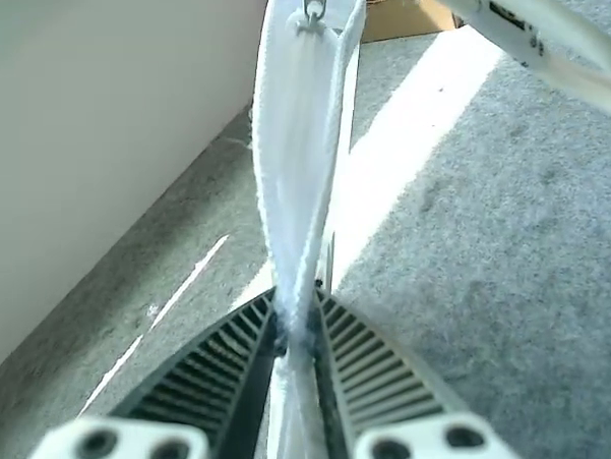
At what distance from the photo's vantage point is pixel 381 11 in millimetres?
555

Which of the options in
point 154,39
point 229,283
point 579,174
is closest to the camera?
point 579,174

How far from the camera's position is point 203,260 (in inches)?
16.80

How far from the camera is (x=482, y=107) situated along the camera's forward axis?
0.389 m

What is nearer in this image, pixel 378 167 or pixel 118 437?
pixel 118 437

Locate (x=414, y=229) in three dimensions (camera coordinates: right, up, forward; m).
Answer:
(0.079, 0.000, 0.333)

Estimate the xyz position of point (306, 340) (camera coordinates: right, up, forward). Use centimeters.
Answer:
(0.0, -3.0, 12.4)

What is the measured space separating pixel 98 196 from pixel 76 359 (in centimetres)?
18.0

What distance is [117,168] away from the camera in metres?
0.519

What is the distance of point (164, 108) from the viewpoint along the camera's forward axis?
551 mm

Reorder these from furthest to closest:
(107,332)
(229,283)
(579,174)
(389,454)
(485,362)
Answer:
(107,332) → (229,283) → (579,174) → (485,362) → (389,454)

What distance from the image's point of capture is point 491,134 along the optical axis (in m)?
0.362

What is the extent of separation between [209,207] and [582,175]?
33.8 cm

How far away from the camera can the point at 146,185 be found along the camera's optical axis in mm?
556

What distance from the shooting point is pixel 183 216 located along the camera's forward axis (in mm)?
500

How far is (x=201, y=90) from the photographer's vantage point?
58.7cm

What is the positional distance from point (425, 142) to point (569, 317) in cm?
19.4

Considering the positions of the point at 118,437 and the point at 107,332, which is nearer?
the point at 118,437

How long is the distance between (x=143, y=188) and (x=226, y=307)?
9.99 inches

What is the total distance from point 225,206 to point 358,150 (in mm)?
148

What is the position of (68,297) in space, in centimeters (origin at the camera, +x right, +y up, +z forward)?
(-25.8, -7.4, 50.2)

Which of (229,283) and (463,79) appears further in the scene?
(463,79)

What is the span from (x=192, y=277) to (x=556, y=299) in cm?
29.0
